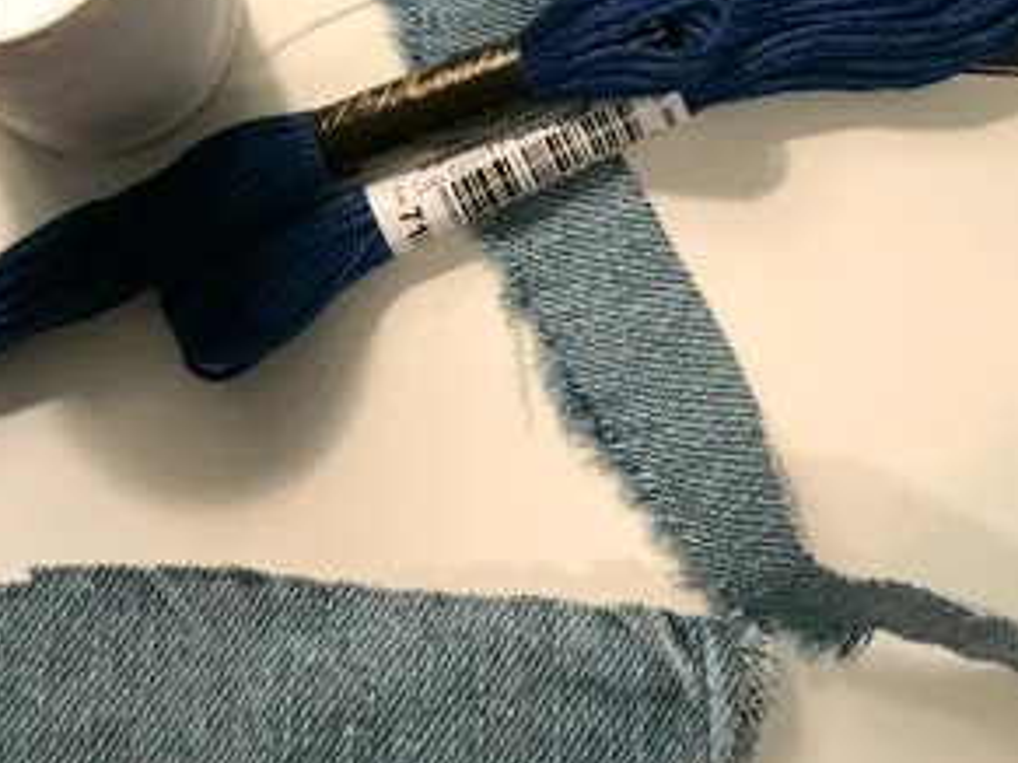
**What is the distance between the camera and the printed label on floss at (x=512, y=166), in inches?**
Roughly 16.2 inches.

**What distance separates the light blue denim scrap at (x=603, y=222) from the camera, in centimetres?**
Approximately 41.5 centimetres.

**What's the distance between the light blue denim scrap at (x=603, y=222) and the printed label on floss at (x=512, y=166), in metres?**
It's about 0.014 metres.

